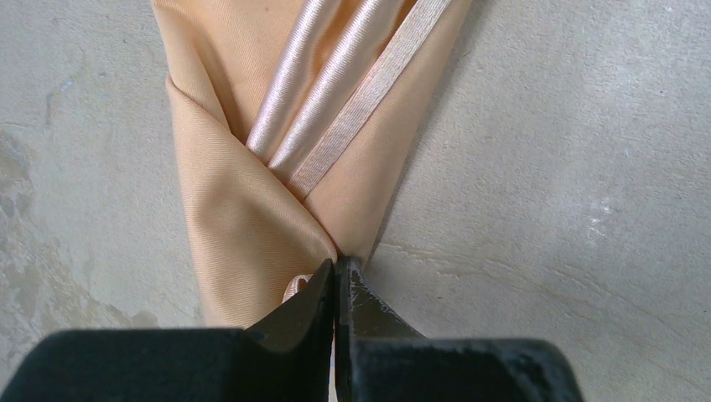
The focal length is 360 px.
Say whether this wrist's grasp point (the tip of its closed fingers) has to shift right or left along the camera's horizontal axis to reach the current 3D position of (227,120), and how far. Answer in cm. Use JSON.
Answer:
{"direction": "left", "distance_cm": 4.3}

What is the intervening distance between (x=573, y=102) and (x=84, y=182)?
223mm

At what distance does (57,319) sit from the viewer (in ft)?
0.707

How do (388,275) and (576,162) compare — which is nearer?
(576,162)

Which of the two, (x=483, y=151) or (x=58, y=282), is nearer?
(x=483, y=151)

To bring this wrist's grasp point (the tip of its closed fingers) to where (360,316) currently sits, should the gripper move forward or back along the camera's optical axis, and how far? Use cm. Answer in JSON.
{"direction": "back", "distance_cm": 6.1}

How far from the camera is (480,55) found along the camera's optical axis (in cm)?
12.2

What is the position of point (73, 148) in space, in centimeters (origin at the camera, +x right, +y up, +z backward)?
(-14.5, 2.8, -17.9)

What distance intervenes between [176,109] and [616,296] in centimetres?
17.5

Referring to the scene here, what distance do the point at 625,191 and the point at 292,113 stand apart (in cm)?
11.7

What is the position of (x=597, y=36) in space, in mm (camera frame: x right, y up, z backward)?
(74, 53, -112)

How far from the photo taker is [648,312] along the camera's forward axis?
0.128 metres

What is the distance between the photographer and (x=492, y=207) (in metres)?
0.133

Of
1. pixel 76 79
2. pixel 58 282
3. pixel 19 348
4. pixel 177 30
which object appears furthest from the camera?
pixel 19 348

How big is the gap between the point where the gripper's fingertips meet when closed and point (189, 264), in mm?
83

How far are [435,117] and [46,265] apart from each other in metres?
0.232

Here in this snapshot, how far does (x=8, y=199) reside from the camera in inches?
7.89

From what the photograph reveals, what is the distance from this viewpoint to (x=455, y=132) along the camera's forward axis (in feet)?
0.427

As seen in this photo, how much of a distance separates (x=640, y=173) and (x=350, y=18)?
108 millimetres

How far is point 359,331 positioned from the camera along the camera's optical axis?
0.255 ft

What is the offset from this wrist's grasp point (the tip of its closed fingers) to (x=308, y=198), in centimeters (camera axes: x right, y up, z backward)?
(-1.2, 2.7, 1.2)

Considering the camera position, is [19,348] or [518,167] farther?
[19,348]

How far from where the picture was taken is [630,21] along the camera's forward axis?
0.109 metres

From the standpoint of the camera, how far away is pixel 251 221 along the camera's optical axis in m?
0.131

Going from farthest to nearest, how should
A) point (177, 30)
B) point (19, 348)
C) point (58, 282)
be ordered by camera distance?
point (19, 348)
point (58, 282)
point (177, 30)

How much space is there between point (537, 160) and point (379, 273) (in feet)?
0.245

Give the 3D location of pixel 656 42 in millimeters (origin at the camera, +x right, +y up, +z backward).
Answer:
(90, 49, -109)
